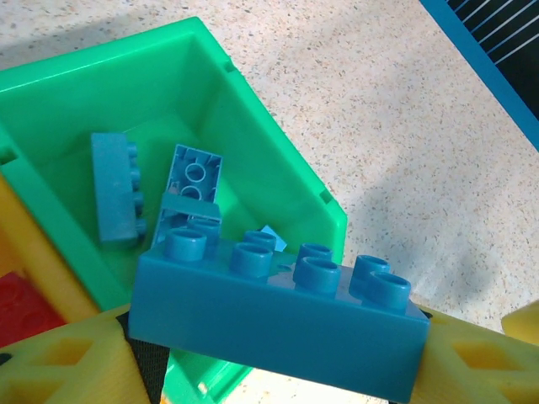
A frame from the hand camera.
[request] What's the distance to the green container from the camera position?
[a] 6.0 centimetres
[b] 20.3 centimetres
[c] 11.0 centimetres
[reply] b
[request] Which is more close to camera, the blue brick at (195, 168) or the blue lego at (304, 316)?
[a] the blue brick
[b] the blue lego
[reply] b
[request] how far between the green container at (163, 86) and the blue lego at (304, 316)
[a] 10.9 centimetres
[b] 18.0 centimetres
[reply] b
